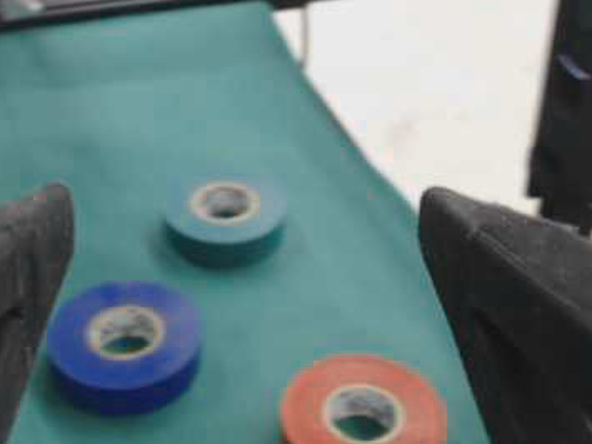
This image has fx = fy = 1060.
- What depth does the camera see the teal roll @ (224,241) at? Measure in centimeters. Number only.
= 58.5
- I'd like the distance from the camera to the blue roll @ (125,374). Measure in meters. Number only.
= 0.499
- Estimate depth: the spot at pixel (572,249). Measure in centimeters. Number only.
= 12.6
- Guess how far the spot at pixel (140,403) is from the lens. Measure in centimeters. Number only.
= 50.1
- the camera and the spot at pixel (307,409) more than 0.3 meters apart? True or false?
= true
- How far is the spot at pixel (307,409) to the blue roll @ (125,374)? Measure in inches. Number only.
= 3.4
